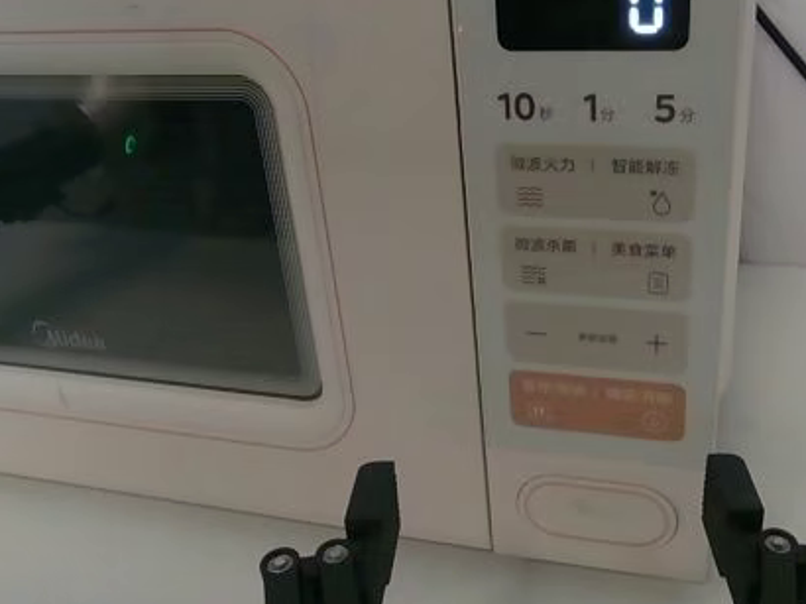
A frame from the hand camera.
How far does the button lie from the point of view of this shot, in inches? 10.9 inches, roughly.
